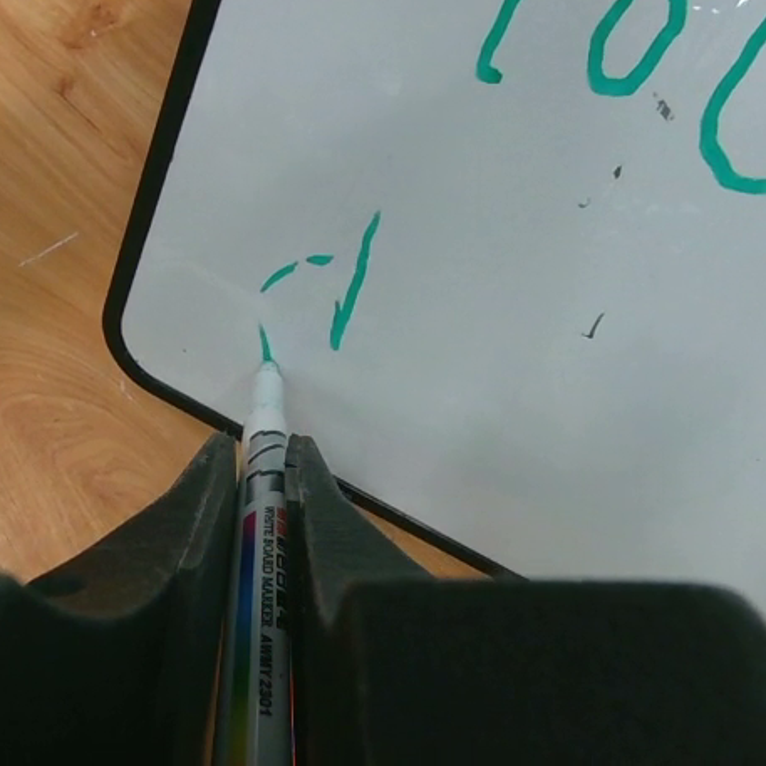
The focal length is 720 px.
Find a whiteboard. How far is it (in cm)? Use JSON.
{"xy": [716, 180], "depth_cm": 13.8}
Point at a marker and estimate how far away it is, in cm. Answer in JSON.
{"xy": [253, 714], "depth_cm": 8.8}
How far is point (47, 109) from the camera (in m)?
0.258
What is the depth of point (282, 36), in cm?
14.7
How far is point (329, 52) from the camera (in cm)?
14.6
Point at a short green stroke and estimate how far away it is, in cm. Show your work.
Location: (609, 86)
Endpoints: (611, 8), (667, 48)
Apparent size = √((667 − 611)² + (48 − 8)²) = 69 px
Physical size ≈ 1.2 cm
Distance from the camera = focal length × physical size / apparent size = 720 × 1.2 / 69 = 12.5 cm
